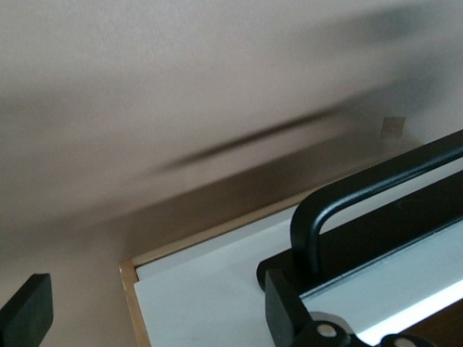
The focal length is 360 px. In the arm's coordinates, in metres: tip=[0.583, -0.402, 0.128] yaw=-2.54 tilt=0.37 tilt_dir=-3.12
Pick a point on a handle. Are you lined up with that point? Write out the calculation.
Handle: pixel (364, 194)
Going straight down, the gripper lands at: (116, 178)
Gap right in the image ≈ 0.112 m
Gap up in the image ≈ 0.024 m (measured parallel to the ground, though from here the point appears below the landing spot)
Image right, in the arm's axes = (cos(yaw), sin(yaw)) = (cos(-2.54), sin(-2.54)) = (-0.824, -0.566)
Image up, in the arm's axes = (-sin(yaw), cos(yaw)) = (0.566, -0.824)
Move = gap right × image right + gap up × image up = 0.112 × (-0.824, -0.566) + 0.024 × (0.566, -0.824) = (-0.079, -0.083) m
Target = tip + move = (0.583, -0.402) + (-0.079, -0.083) = (0.504, -0.485) m
Length of the move = √((-0.079)² + (-0.083)²) = 0.115 m
Lined up (within 0.02 m)? 0.115 ≥ 0.02, so no
